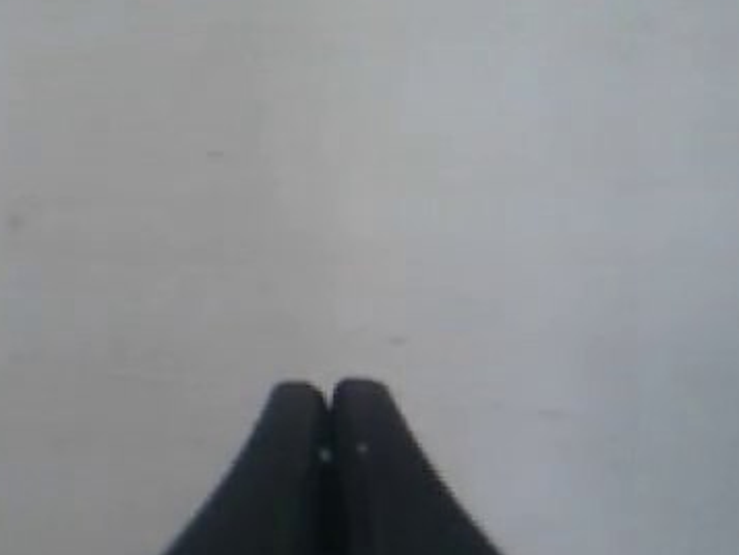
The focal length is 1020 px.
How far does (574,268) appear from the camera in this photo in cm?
21.3

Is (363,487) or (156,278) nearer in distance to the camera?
(363,487)

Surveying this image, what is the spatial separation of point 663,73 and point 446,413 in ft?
0.272

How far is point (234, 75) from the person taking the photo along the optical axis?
20.8 centimetres

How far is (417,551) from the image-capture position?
8.3 cm

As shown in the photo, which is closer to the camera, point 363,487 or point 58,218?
point 363,487

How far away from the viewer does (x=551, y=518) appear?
0.219 m

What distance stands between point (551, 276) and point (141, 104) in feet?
0.303

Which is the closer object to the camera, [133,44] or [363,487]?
[363,487]

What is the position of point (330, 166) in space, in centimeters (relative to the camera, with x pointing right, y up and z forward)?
(-0.8, 2.3, 21.0)

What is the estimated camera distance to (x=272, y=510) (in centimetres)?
8.8

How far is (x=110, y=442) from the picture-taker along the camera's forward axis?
8.57 inches

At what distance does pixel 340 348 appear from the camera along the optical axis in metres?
0.215

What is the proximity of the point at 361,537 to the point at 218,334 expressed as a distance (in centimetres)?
13.4

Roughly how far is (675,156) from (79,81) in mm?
124

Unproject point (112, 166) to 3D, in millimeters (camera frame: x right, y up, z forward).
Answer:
(-54, 23, 210)

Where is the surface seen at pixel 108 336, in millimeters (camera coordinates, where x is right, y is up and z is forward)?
(-55, -12, 215)

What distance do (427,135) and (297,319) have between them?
4.7 cm

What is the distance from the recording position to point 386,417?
107 mm

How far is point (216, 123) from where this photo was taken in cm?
20.9

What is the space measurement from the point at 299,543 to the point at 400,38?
5.60 inches
